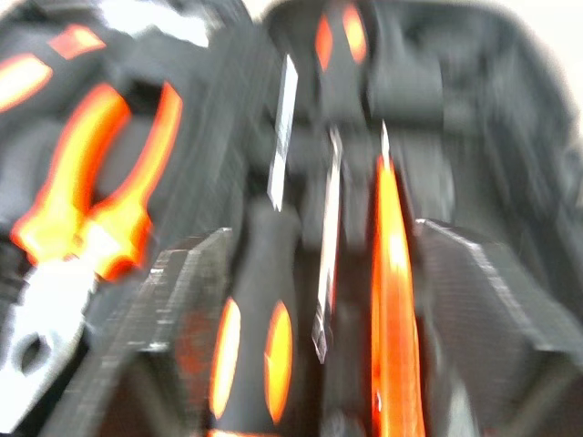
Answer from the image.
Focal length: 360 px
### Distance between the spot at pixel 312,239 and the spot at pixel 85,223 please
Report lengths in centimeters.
Somewhere around 7.8 centimetres.

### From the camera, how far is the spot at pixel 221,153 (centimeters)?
13.5 centimetres or so.

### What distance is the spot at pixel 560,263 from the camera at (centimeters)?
Close to 12.0 centimetres.

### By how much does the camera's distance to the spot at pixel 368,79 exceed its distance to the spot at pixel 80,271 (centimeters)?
Roughly 5.4 centimetres.

